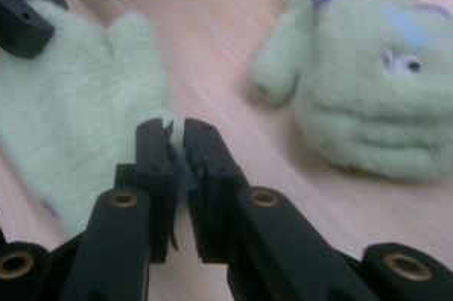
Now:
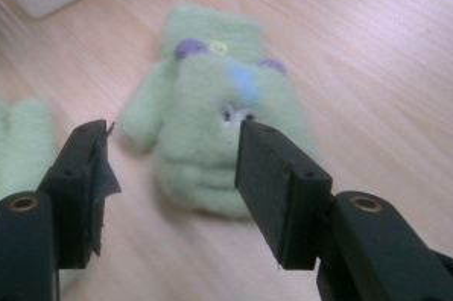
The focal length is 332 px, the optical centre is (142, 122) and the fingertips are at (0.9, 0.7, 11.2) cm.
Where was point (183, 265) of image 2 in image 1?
[324, 226]
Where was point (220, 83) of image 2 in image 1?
[379, 26]
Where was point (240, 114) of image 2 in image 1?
[401, 62]
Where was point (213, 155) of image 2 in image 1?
[374, 105]
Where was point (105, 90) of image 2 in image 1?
[226, 43]
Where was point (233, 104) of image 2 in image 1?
[394, 49]
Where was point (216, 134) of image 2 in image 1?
[377, 81]
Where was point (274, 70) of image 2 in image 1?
[437, 14]
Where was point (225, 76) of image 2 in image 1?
[384, 19]
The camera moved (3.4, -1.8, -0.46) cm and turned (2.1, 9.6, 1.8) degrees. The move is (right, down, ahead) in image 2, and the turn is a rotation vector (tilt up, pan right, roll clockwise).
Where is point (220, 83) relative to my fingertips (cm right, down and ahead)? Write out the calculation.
Match in image 1: (379, 26)
Lens distortion: small
Corrected for the turn = (379, 26) rotated by (-2.1, -9.6, -1.8) degrees = (299, 42)
Disparity in x = 299 - 220 = 79 px
Pixels from centre = 299 - 142 = 157 px
Depth = (focal length * move right - pixels from centre * move ahead) / disparity = (332 * 3.4 - 157 * (-0.46)) / 79 = (1128.8 - (-72.22)) / 79 = 1201.02 / 79 = 15.2 cm
Right of the camera = (x - centre x) * depth / focal length = (220 - 142) * 15.2 / 332 = 3.6 cm
Down from the camera = (y - centre y) * depth / focal length = (83 - 122) * 15.2 / 332 = -1.8 cm
From the fingertips = (right, down, depth) - fingertips = (3.6, -1.8, 15.2) - (0.9, 0.7, 11.2) = (2.7, -2.5, 4.0) cm
If I closed now, would that point be between the fingertips? no
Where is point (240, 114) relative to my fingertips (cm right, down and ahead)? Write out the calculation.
Match in image 1: (401, 62)
Lens distortion: small
Corrected for the turn = (401, 62) rotated by (-2.1, -9.6, -1.8) degrees = (319, 74)
Disparity in x = 319 - 240 = 79 px
Pixels from centre = 319 - 142 = 177 px
Depth = (focal length * move right - pixels from centre * move ahead) / disparity = (332 * 3.4 - 177 * (-0.46)) / 79 = (1128.8 - (-81.42)) / 79 = 1210.22 / 79 = 15.3 cm
Right of the camera = (x - centre x) * depth / focal length = (240 - 142) * 15.3 / 332 = 4.5 cm
Down from the camera = (y - centre y) * depth / focal length = (114 - 122) * 15.3 / 332 = -0.4 cm
From the fingertips = (right, down, depth) - fingertips = (4.5, -0.4, 15.3) - (0.9, 0.7, 11.2) = (3.6, -1.1, 4.1) cm
If I closed now, would that point be between the fingertips? no
